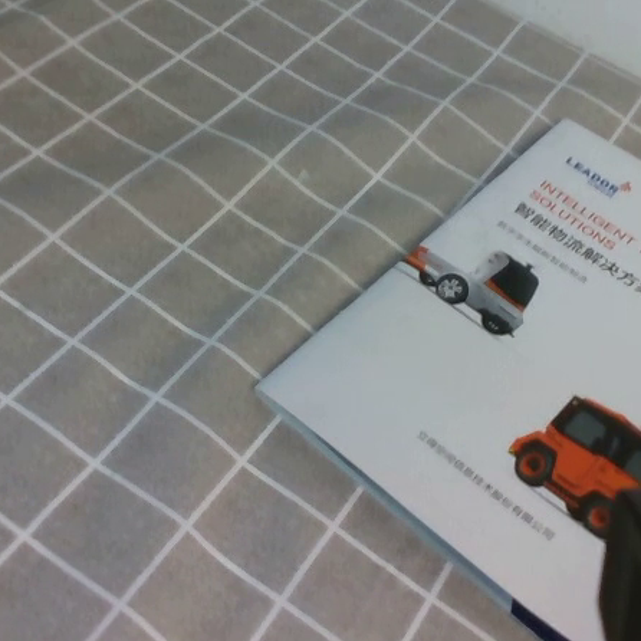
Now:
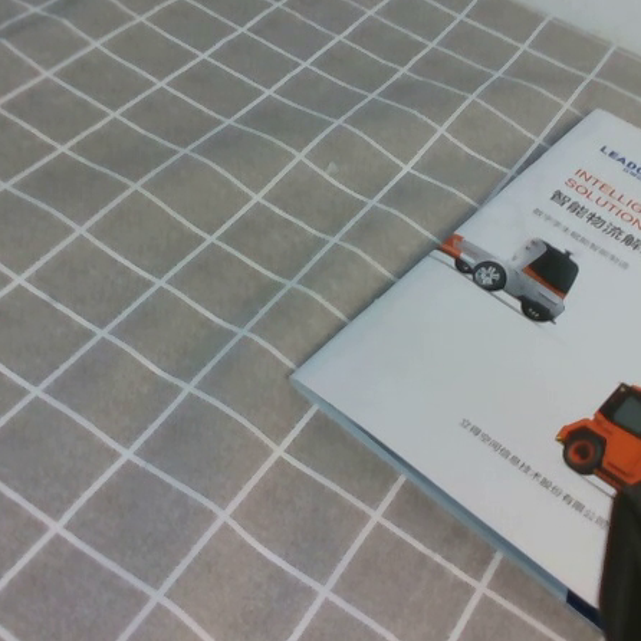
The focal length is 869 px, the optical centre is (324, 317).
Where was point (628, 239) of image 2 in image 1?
[588, 252]
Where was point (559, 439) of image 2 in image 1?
[512, 451]
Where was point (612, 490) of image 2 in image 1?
[561, 502]
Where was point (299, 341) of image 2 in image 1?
[265, 351]
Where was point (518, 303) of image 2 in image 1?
[478, 316]
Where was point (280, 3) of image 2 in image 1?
[258, 2]
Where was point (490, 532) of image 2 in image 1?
[442, 543]
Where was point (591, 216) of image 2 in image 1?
[553, 229]
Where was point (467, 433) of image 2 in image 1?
[424, 445]
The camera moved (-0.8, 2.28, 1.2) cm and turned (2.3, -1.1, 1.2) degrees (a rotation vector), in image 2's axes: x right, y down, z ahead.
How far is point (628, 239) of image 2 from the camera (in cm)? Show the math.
In image 1: (588, 252)
Lens distortion: small
Corrected for the turn = (588, 252) rotated by (-2.3, 1.1, -1.2) degrees = (605, 281)
Disparity in y = 281 - 239 = 42 px
Pixels from centre = 281 - 317 = -36 px
Depth = (focal length × move down - pixels from centre × move ahead) / disparity = (869 × 2.28 - (-36) × 1.2) / 42 = (1981.32 - (-43.2)) / 42 = 2024.52 / 42 = 48.2 cm
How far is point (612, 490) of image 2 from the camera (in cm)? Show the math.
In image 1: (561, 502)
Lens distortion: small
Corrected for the turn = (561, 502) rotated by (-2.3, 1.1, -1.2) degrees = (586, 535)
Disparity in y = 535 - 490 = 45 px
Pixels from centre = 535 - 317 = 218 px
Depth = (focal length × move down - pixels from centre × move ahead) / disparity = (869 × 2.28 - 218 × 1.2) / 45 = (1981.32 - 261.6) / 45 = 1719.72 / 45 = 38.2 cm
